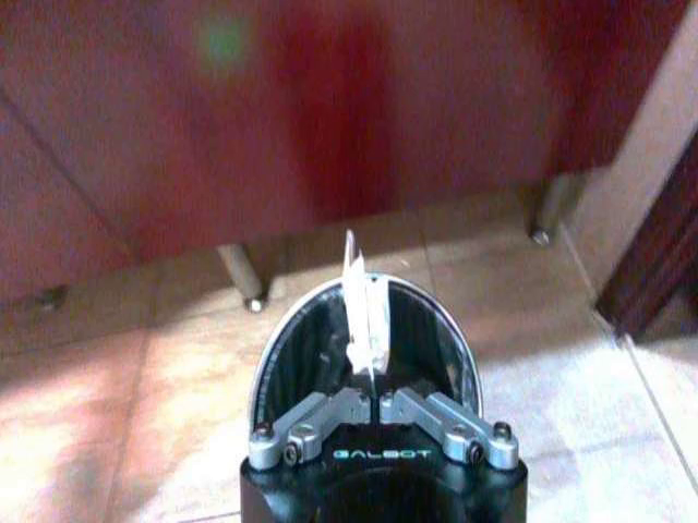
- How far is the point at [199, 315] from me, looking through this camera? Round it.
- 75 centimeters
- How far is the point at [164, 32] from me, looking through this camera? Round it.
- 35 centimeters
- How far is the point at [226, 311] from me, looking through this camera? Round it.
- 74 centimeters
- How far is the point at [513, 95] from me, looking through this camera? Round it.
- 45 centimeters
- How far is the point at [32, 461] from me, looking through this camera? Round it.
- 68 centimeters
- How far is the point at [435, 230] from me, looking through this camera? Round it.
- 77 centimeters
